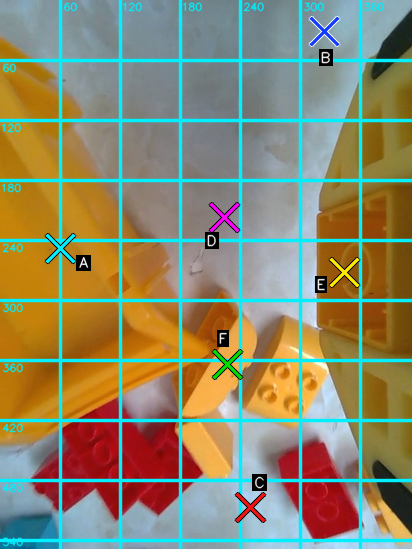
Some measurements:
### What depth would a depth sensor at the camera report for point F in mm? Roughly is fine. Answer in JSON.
{"result_mm": 172}

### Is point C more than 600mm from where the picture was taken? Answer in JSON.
{"result": false}

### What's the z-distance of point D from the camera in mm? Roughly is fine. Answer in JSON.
{"result_mm": 189}

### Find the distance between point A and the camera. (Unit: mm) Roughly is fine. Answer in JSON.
{"result_mm": 197}

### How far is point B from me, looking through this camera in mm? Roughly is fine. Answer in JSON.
{"result_mm": 166}

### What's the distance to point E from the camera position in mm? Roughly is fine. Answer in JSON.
{"result_mm": 86}

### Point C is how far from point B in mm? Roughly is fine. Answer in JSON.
{"result_mm": 288}

